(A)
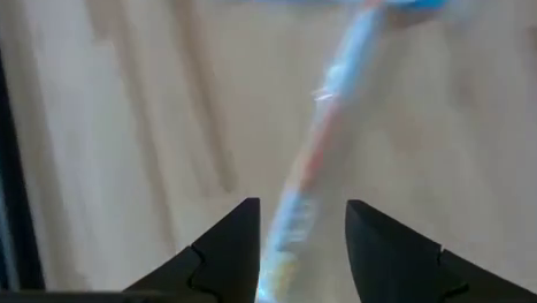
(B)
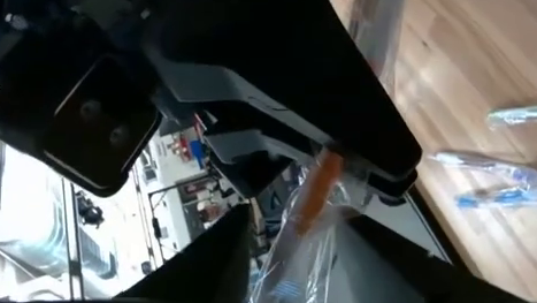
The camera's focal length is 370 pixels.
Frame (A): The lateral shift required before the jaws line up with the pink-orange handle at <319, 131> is 18 mm right.
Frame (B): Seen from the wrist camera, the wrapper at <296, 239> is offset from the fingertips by 3 mm left.
